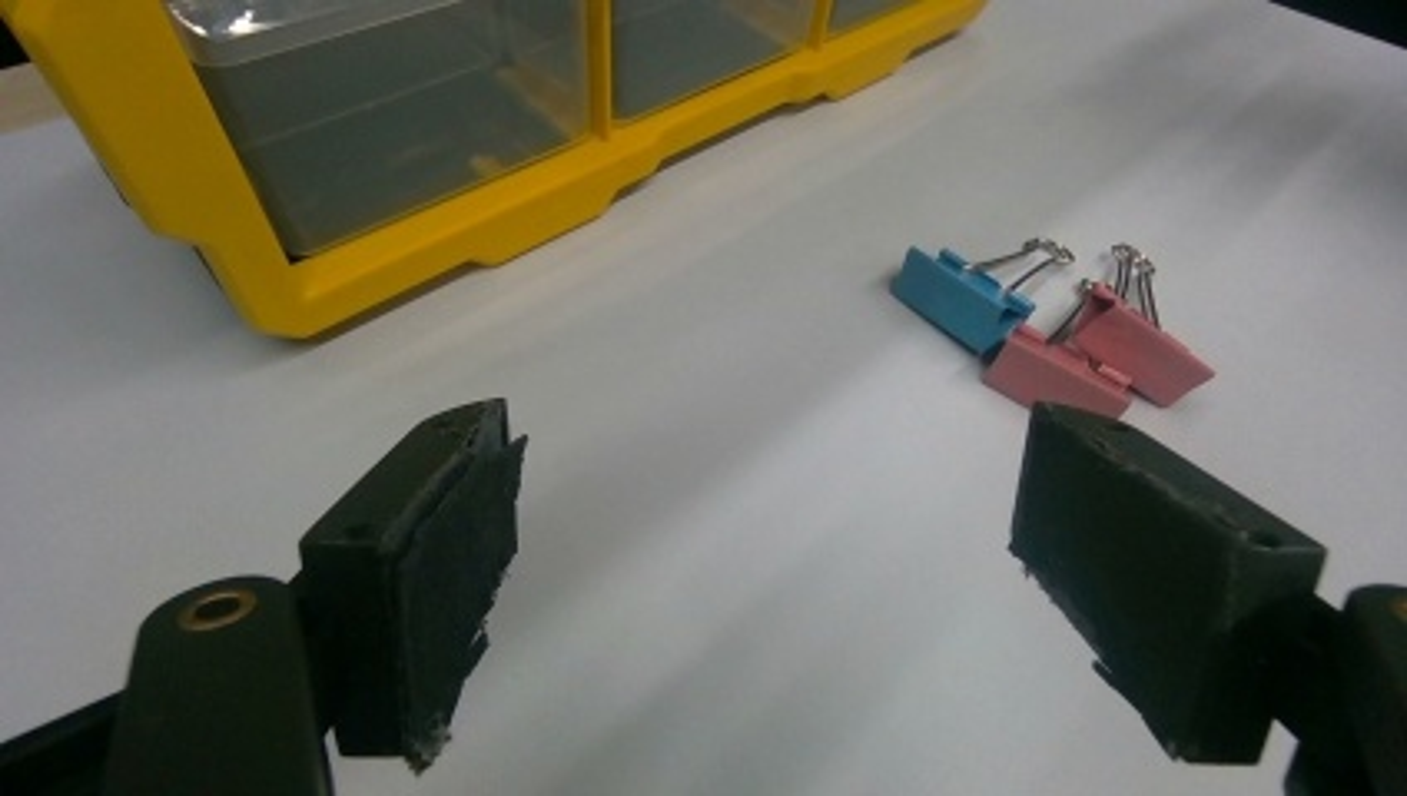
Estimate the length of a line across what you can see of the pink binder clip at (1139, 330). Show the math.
Real size: about 4.6 cm
Opposite edges: (1095, 287), (1196, 387)
Apparent size = sqrt((1196 - 1095)^2 + (387 - 287)^2) = 142 px
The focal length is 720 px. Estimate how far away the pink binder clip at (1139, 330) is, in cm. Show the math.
Depth = focal length * real size / apparent size = 720 * 4.6 / 142 = 23.3 cm
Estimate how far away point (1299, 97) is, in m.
0.39
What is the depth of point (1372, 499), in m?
0.23
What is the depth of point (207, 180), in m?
0.18
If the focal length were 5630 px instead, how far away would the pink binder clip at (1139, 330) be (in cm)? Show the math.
Depth = focal length * real size / apparent size = 5630 * 4.6 / 142 = 182.4 cm
